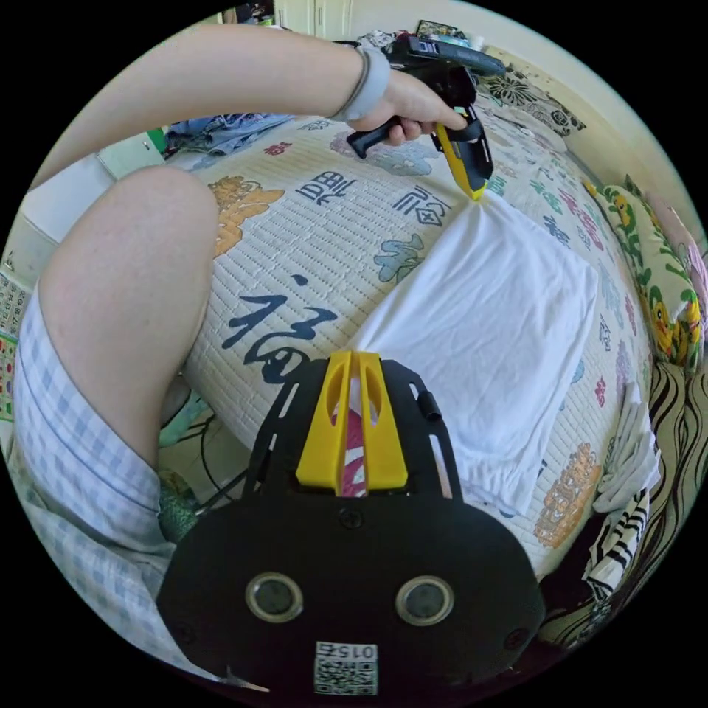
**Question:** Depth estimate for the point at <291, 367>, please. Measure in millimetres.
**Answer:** It's 170 millimetres away.

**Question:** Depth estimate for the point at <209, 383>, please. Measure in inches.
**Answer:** The point at <209, 383> sits about 6.9 inches away.

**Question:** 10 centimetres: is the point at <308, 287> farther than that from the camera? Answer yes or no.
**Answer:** Yes.

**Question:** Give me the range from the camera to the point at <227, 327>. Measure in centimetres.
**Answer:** It's roughly 17.4 centimetres from the lens.

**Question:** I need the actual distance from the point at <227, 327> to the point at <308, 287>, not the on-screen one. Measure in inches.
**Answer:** Somewhere around 3.4 inches.

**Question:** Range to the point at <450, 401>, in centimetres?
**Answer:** I'd estimate 15.7 centimetres.

